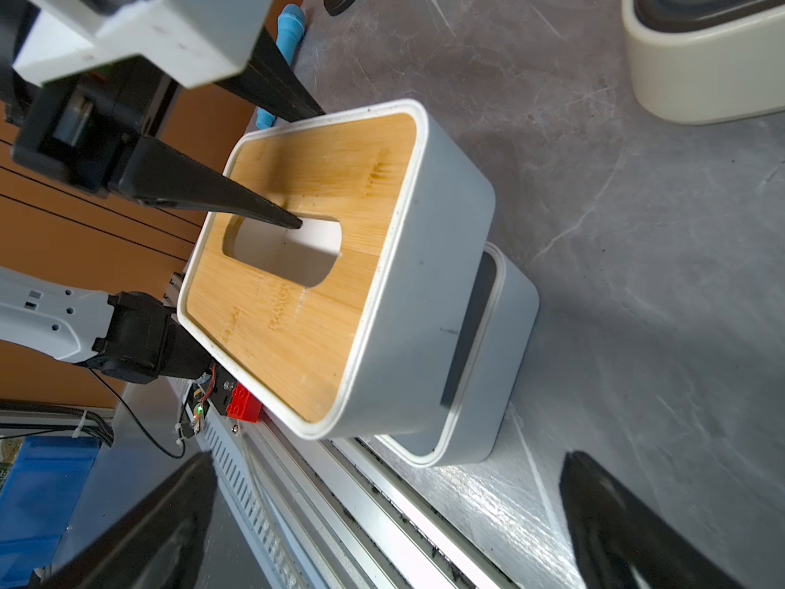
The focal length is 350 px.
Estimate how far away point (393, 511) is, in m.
0.260
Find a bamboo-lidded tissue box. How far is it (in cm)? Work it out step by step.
Location: (324, 309)
Endpoints: (288, 427), (378, 105)
Size in the image = √((378 - 288)² + (427 - 105)²) = 334 px
Real size ≈ 12.6 cm
Depth = focal length × real size / size in the image = 350 × 12.6 / 334 = 13.2 cm
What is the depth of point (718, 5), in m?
0.158
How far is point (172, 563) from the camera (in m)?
0.076
